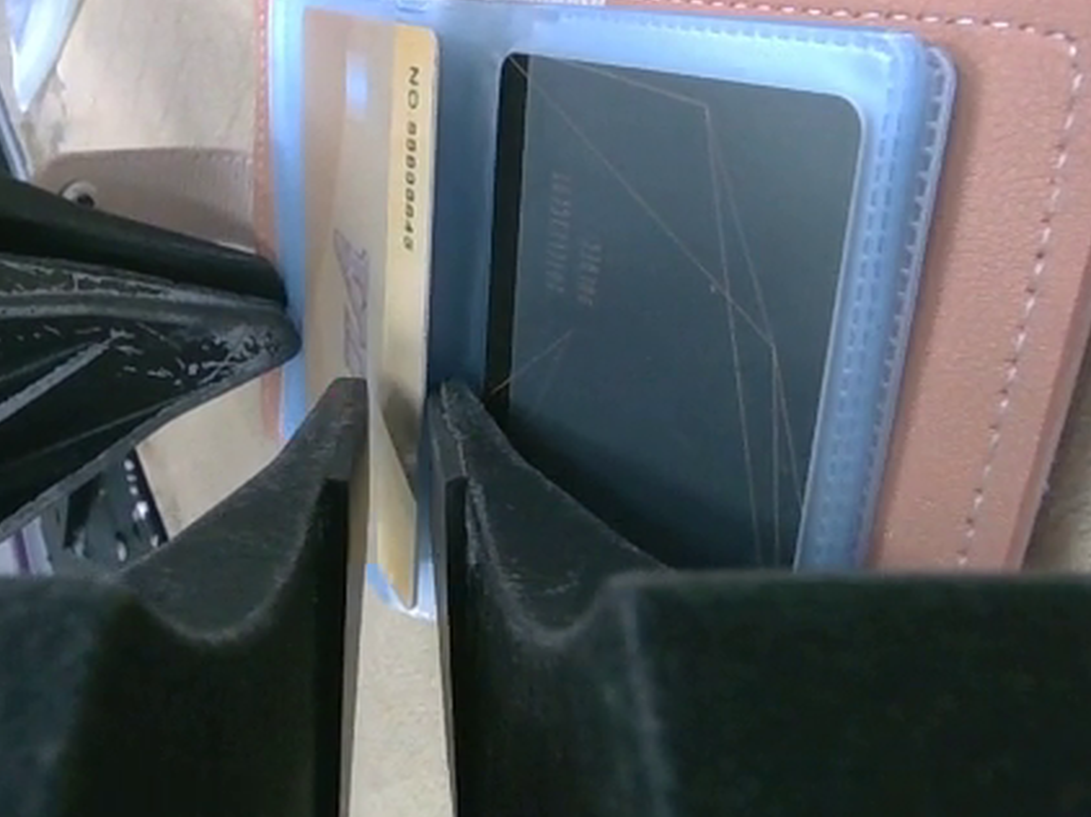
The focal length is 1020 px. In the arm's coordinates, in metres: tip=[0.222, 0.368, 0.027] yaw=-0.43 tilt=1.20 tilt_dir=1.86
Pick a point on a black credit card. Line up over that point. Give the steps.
Black credit card: at (673, 301)
Going straight down, the gripper lands at: (397, 395)
Offset right in the image ≈ 0.051 m
Offset up in the image ≈ 0.019 m
Image right, in the arm's axes = (cos(yaw), sin(yaw)) = (cos(-0.43), sin(-0.43)) = (0.909, -0.417)
Image up, in the arm's axes = (-sin(yaw), cos(yaw)) = (0.417, 0.909)
Move = offset right × image right + offset up × image up = 0.051 × (0.909, -0.417) + 0.019 × (0.417, 0.909) = (0.054, -0.004) m
New position = tip + move = (0.222, 0.368) + (0.054, -0.004) = (0.276, 0.364) m
Distance to move = √(0.054² + (-0.004)²) = 0.054 m
Already lined up (within 0.02 m)? 0.054 ≥ 0.02, so no
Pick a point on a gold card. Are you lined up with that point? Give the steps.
Gold card: at (394, 210)
Going straight down, the gripper lands at: (397, 395)
Offset right in the image ≈ 0.004 m
Offset up in the image ≈ 0.027 m
Image right, in the arm's axes = (cos(yaw), sin(yaw)) = (cos(-0.43), sin(-0.43)) = (0.909, -0.417)
Image up, in the arm's axes = (-sin(yaw), cos(yaw)) = (0.417, 0.909)
Move = offset right × image right + offset up × image up = 0.004 × (0.909, -0.417) + 0.027 × (0.417, 0.909) = (0.015, 0.023) m
New position = tip + move = (0.222, 0.368) + (0.015, 0.023) = (0.237, 0.391) m
Distance to move = √(0.015² + 0.023²) = 0.027 m
Lined up (within 0.02 m)? 0.027 ≥ 0.02, so no
